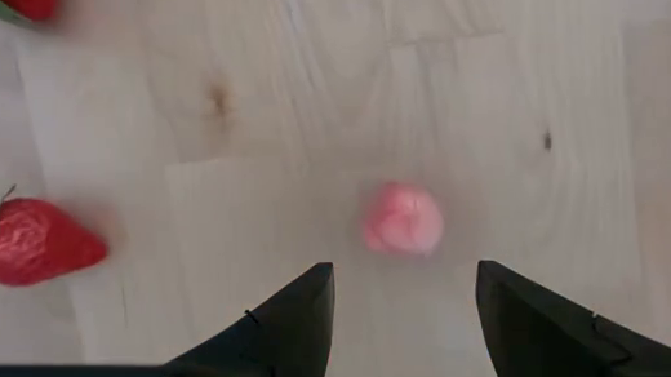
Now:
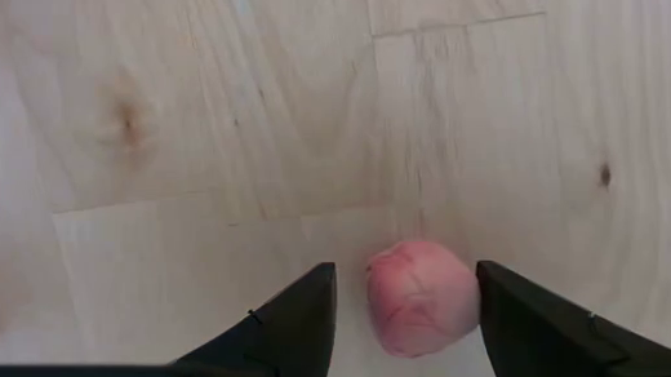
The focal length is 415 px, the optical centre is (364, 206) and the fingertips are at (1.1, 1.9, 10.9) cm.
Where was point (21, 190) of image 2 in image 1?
[145, 149]
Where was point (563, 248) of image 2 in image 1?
[518, 194]
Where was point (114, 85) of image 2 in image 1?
[210, 76]
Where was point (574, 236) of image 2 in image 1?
[526, 185]
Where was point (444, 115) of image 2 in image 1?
[436, 100]
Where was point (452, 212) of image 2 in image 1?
[441, 168]
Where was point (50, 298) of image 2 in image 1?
[162, 228]
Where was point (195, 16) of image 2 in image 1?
[267, 27]
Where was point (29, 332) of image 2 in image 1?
[146, 251]
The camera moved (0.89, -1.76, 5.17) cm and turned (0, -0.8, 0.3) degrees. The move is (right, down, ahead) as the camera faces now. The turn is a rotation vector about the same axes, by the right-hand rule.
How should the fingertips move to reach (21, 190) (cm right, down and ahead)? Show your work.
In image 1: (145, 149)
Lens distortion: small
Without the rotation = (145, 149) rotated by (0, 0.8, -0.3) degrees = (152, 151)
Shift in x = 152 - 21 = 131 px
Pixels from centre = 152 - 364 = -212 px
Depth = (focal length * move right - pixels from centre * move ahead) / shift = (415 * 0.89 - (-212) * 5.17) / 131 = (369.35 - (-1096.04)) / 131 = 1465.39 / 131 = 11.2 cm
Right of the camera = (x - centre x) * depth / focal length = (21 - 364) * 11.2 / 415 = -9.3 cm
Down from the camera = (y - centre y) * depth / focal length = (190 - 206) * 11.2 / 415 = -0.4 cm
From the fingertips = (right, down, depth) - fingertips = (-9.3, -0.4, 11.2) - (1.1, 1.9, 10.9) = (-10.4, -2.3, 0.3) cm
Is that point where the fingertips would close? no
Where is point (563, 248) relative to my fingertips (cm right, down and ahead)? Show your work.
In image 1: (518, 194)
Lens distortion: small
Without the rotation = (518, 194) rotated by (0, 0.8, -0.3) degrees = (525, 193)
Shift in y = 193 - 248 = -55 px
Pixels from centre = 193 - 206 = -13 px
Depth = (focal length * move down - pixels from centre * move ahead) / shift = (415 * (-1.76) - (-13) * 5.17) / (-55) = (-730.4 - (-67.21)) / (-55) = -663.19 / (-55) = 12.1 cm
Right of the camera = (x - centre x) * depth / focal length = (563 - 364) * 12.1 / 415 = 5.8 cm
Down from the camera = (y - centre y) * depth / focal length = (248 - 206) * 12.1 / 415 = 1.2 cm
From the fingertips = (right, down, depth) - fingertips = (5.8, 1.2, 12.1) - (1.1, 1.9, 10.9) = (4.7, -0.7, 1.2) cm
Is that point where the fingertips would close? maybe
